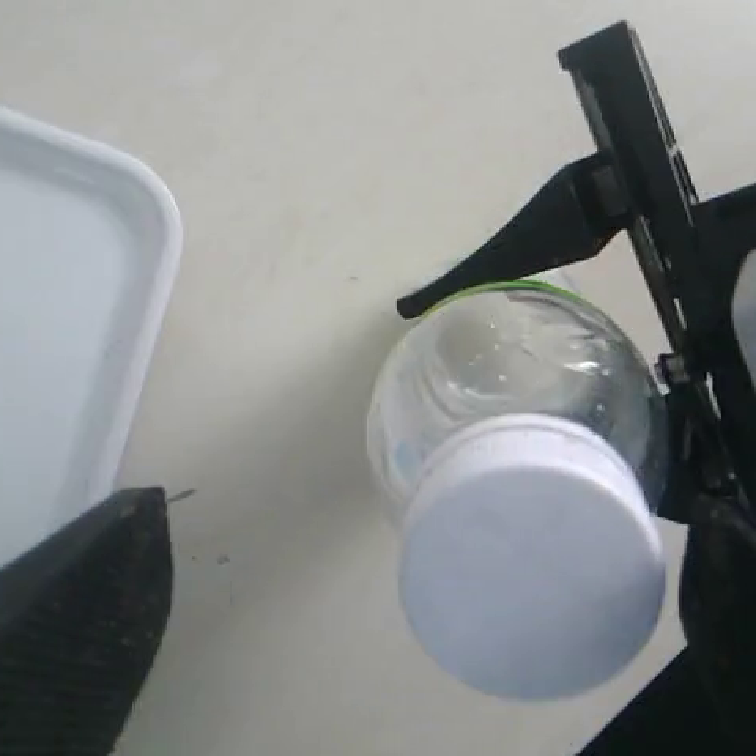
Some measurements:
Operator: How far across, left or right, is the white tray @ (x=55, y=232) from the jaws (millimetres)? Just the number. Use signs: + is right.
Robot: -145
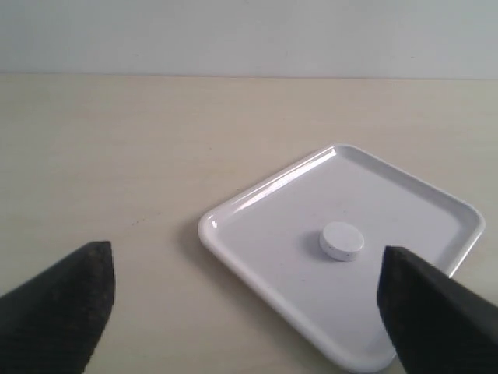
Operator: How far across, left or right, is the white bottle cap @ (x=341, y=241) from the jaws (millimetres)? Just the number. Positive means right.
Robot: +86
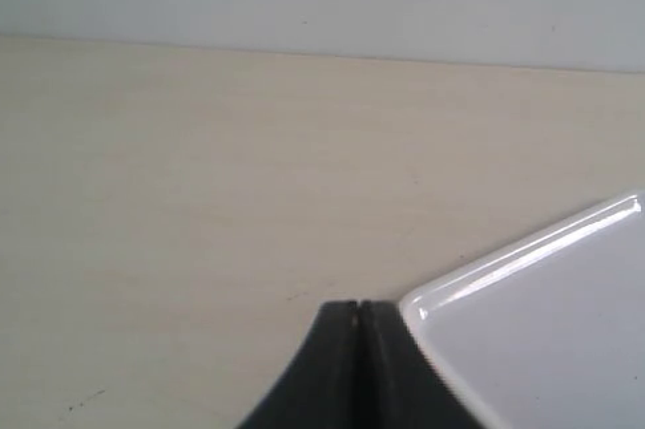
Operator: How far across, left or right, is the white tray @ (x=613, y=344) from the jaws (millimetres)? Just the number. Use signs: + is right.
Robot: +143
